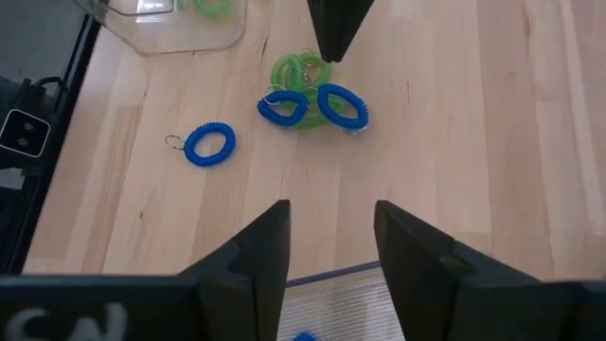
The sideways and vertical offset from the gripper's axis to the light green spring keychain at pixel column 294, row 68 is 2 centimetres to the left and 4 centimetres up.
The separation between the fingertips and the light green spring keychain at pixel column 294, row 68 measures 27 centimetres.
